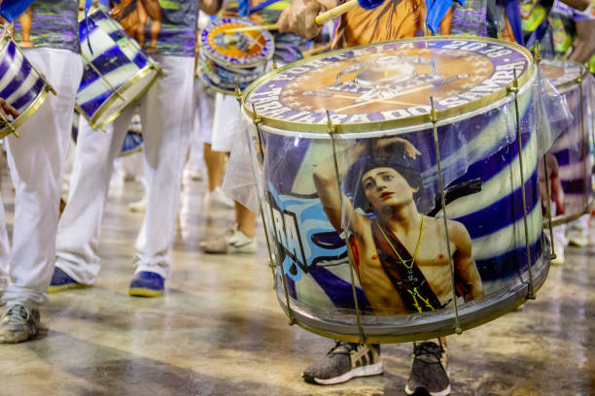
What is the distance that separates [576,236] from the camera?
181 inches

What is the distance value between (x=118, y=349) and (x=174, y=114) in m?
1.23

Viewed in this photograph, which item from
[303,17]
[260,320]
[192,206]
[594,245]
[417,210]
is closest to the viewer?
[417,210]

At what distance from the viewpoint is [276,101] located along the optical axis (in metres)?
1.84

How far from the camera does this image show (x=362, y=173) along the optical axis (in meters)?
1.67

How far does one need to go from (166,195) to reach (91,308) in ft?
2.13

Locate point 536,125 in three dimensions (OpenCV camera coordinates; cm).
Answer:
(60, -18, 187)

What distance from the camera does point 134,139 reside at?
214 inches

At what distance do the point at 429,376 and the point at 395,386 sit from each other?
14 centimetres

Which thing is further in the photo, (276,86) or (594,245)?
(594,245)

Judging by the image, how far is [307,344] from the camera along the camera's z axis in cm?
265

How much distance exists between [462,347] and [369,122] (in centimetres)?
129

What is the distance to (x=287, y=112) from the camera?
69.4 inches

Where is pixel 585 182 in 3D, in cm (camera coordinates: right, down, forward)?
(114, -6, 293)

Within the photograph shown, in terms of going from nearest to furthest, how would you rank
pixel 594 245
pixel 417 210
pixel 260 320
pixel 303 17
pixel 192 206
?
pixel 417 210 → pixel 303 17 → pixel 260 320 → pixel 594 245 → pixel 192 206

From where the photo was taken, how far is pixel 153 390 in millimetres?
2166

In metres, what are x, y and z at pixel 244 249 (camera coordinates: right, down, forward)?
(-0.31, 0.30, 4.30)

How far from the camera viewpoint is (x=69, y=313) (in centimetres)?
291

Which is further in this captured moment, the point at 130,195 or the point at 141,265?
the point at 130,195

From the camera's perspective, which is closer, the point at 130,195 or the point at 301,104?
the point at 301,104

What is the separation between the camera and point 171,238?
3479 mm

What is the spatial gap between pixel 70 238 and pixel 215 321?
85 centimetres

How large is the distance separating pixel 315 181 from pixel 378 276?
0.27m
